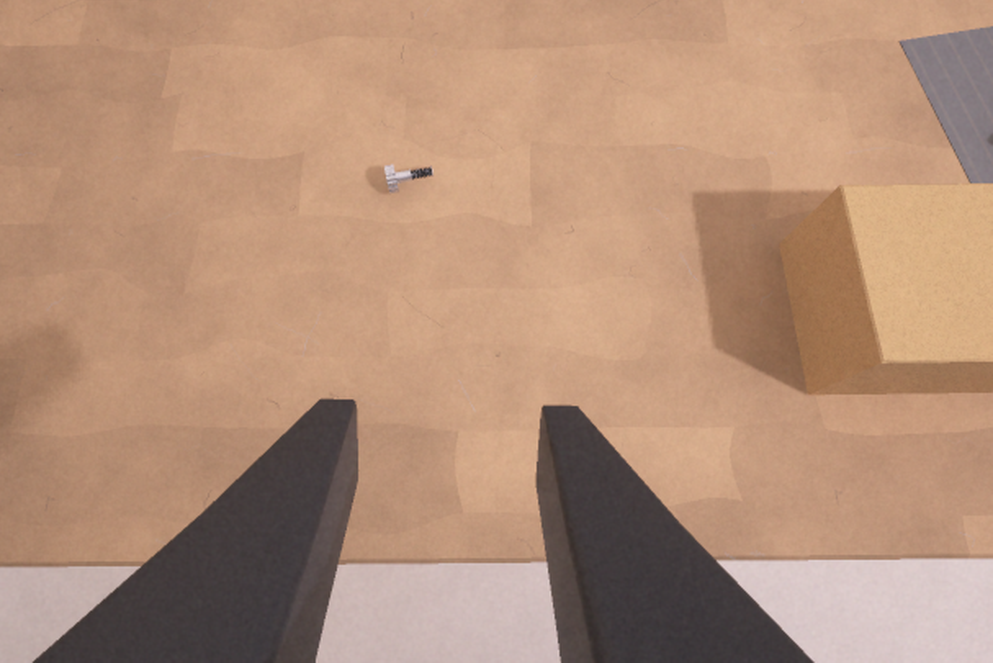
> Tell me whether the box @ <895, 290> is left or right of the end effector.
Right.
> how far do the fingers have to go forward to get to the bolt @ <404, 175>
Approx. 24.3 centimetres.
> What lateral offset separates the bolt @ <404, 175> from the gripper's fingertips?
Left 2.9 centimetres.
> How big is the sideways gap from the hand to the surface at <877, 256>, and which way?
Right 16.8 centimetres.
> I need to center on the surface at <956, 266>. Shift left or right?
Right.
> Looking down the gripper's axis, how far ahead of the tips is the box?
Approx. 14.9 centimetres.
